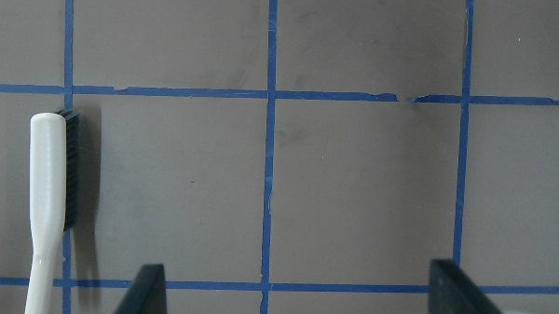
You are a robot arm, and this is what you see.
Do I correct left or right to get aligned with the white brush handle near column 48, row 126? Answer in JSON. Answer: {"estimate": "left"}
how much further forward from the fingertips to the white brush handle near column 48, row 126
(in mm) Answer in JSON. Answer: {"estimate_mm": 309}
